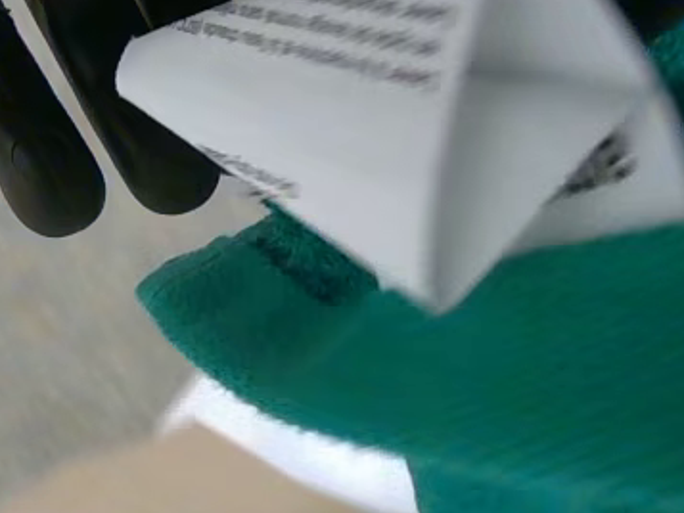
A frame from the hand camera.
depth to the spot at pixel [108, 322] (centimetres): 65.4
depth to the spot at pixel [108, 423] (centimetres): 66.5
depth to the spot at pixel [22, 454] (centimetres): 63.6
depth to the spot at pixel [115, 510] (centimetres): 38.5
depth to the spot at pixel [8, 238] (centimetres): 60.7
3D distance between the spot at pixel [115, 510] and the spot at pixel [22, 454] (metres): 0.301
